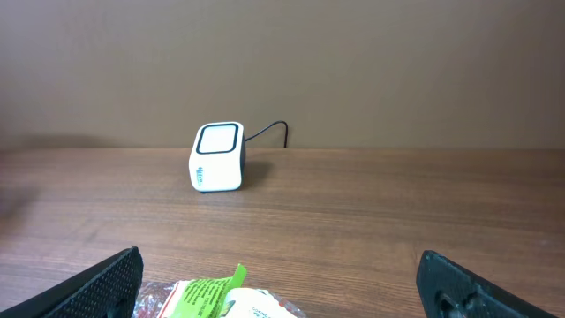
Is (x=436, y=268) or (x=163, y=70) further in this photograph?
(x=163, y=70)

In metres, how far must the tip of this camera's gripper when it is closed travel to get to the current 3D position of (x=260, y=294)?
0.117

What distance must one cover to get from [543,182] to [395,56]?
310 millimetres

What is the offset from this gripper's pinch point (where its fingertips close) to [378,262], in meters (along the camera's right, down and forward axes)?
(0.114, 0.086, 0.234)

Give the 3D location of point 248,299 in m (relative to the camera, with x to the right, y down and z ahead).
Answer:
(-0.021, 0.095, 0.193)

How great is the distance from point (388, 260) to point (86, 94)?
74.9cm

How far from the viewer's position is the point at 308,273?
0.324 metres

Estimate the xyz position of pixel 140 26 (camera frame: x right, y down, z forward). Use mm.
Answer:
(-287, -273, 587)

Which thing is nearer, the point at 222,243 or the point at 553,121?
the point at 222,243

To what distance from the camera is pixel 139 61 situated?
0.625 m

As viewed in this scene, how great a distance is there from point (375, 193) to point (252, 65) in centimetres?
34.3

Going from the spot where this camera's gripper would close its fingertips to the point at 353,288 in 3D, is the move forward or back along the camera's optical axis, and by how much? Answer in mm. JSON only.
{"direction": "forward", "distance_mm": 206}

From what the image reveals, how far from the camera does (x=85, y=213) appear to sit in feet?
1.553

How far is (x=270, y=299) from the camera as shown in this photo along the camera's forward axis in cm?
19.2

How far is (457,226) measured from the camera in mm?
371

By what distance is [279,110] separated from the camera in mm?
614

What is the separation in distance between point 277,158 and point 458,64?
37.5cm

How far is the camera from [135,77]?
0.644 metres

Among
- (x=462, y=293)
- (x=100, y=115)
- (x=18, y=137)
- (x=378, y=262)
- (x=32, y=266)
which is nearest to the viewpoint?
(x=462, y=293)

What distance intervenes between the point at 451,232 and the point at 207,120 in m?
0.519

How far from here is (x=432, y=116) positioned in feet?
1.819

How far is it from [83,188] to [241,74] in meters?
0.383

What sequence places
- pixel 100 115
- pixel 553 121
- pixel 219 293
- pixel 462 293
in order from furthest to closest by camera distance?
pixel 100 115 → pixel 553 121 → pixel 219 293 → pixel 462 293

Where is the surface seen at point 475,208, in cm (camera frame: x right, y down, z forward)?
(27.5, 7.1, 39.9)

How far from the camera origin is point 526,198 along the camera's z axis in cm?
41.1

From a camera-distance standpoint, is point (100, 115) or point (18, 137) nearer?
point (100, 115)

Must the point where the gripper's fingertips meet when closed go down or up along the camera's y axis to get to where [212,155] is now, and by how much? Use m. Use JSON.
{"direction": "up", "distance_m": 0.040}
